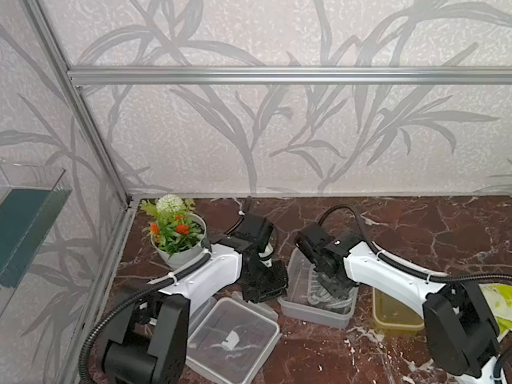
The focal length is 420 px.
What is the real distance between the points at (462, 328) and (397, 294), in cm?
11.0
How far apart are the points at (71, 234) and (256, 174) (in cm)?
50.3
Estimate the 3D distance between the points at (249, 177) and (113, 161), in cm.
37.5
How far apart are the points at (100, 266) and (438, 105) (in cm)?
99.0
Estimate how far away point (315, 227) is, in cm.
82.0
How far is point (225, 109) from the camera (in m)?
1.051
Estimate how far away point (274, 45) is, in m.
0.927
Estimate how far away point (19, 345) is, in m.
0.838
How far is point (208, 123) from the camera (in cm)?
107.9
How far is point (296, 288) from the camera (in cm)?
103.6
